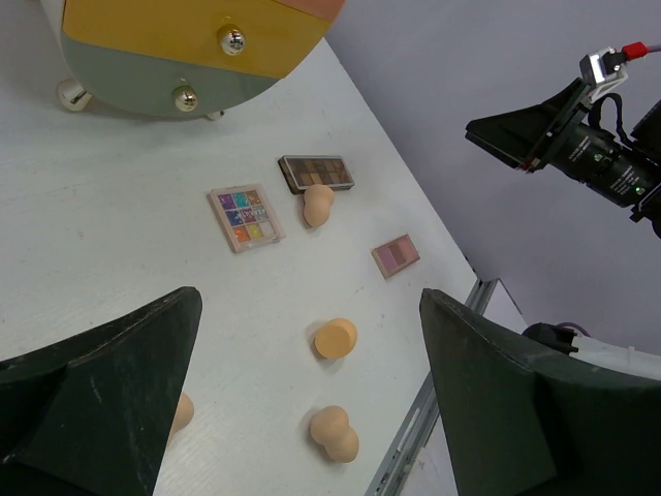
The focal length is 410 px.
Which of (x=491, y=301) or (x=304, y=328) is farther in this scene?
(x=491, y=301)

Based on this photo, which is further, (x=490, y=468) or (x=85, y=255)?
(x=85, y=255)

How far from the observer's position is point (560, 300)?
2.678 ft

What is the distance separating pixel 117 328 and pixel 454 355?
89 millimetres

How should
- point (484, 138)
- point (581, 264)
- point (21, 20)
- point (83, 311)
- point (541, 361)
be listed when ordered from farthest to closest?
1. point (581, 264)
2. point (484, 138)
3. point (21, 20)
4. point (83, 311)
5. point (541, 361)

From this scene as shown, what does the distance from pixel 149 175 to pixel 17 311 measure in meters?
0.167

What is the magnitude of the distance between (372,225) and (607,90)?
1.075 feet

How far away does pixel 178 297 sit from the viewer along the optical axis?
13.2cm

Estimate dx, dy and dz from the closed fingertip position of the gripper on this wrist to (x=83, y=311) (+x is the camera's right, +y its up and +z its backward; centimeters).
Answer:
(-17.3, -2.7, -14.9)

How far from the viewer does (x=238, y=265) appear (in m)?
0.415

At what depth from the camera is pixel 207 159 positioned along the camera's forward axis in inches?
17.49

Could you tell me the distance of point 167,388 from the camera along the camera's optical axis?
0.399 feet

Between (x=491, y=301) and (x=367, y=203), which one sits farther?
(x=491, y=301)

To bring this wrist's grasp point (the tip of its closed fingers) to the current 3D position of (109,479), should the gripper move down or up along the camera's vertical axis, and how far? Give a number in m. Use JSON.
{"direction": "down", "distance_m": 0.035}

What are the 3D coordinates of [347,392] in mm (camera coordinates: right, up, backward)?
(27, -155, -447)

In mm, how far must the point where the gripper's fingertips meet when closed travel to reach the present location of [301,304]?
307

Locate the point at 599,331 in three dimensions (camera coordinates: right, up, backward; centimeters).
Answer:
(55.1, -15.7, -79.8)

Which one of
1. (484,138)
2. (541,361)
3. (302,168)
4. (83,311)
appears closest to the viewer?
(541,361)

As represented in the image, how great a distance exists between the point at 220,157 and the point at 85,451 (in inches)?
16.23

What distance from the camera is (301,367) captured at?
0.417m

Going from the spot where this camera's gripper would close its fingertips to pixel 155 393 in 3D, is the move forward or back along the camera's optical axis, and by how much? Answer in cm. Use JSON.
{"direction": "back", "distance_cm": 3.7}

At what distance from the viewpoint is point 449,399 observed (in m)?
0.116

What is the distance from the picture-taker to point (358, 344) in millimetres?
491

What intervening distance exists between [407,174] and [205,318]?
0.537 metres

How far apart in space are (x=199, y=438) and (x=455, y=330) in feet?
0.916

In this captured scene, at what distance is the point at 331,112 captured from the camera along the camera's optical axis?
0.674m

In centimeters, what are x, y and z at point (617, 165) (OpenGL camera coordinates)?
(32.6, 9.6, -44.5)
